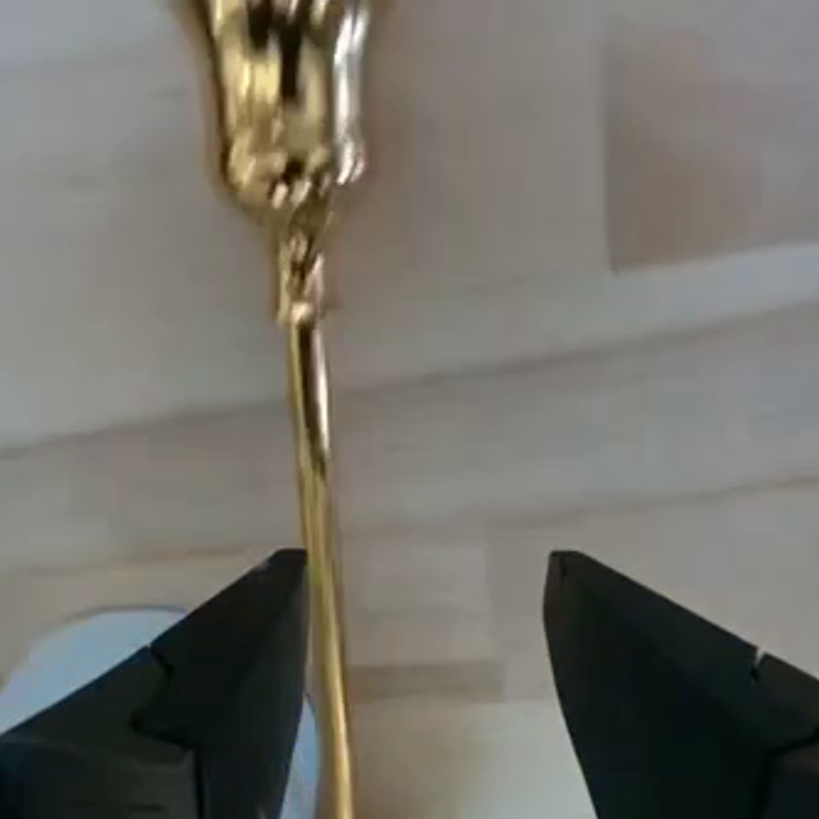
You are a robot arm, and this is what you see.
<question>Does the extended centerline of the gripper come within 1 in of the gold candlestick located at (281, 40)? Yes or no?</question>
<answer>No.</answer>
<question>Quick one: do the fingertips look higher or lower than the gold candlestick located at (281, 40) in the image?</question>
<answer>Lower.</answer>
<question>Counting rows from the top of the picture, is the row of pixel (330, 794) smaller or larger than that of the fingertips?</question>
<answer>Larger.</answer>
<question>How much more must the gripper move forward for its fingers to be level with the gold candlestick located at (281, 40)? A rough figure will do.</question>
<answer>3 cm.</answer>
